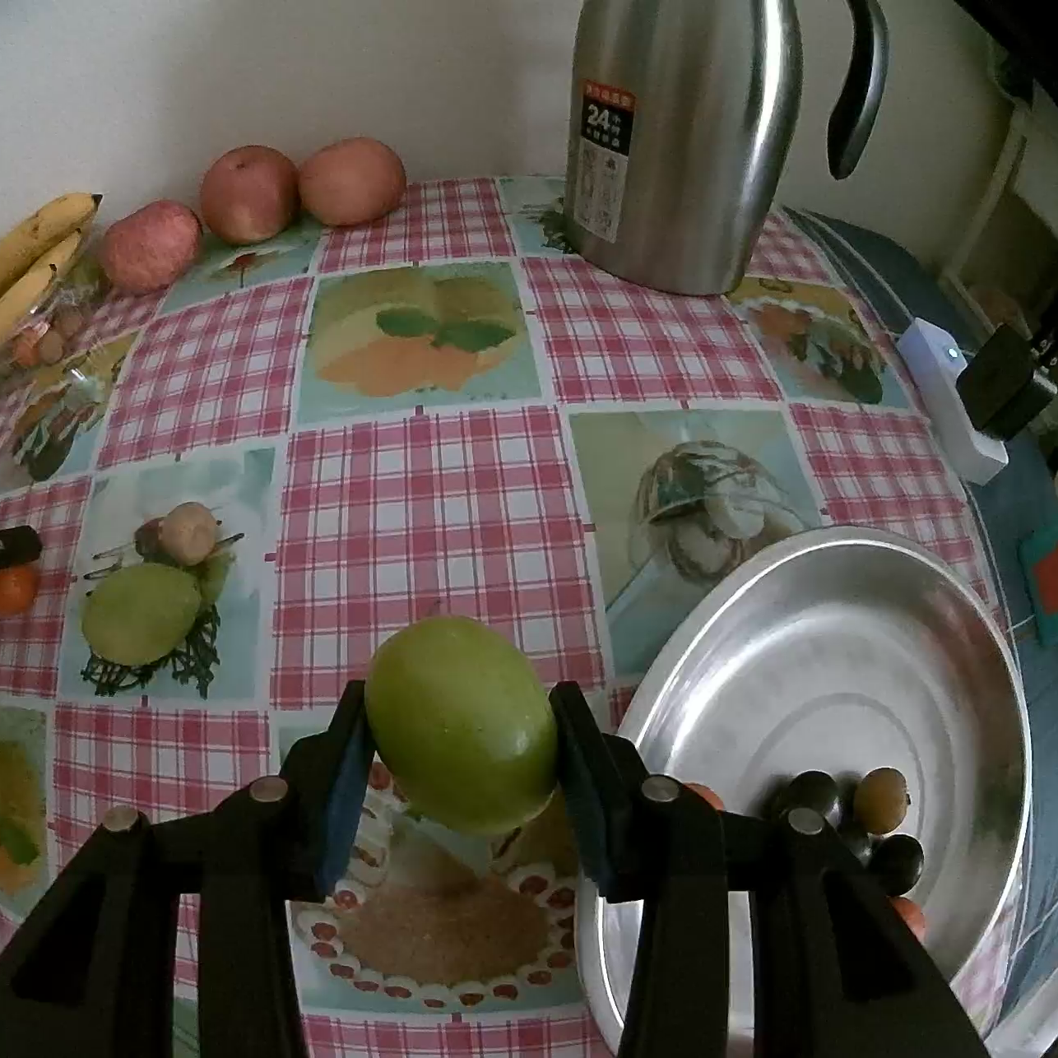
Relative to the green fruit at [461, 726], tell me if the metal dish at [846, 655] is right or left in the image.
right
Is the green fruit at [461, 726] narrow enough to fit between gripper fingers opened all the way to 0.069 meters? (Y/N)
Y
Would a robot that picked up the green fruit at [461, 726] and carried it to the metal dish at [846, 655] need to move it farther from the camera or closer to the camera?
farther
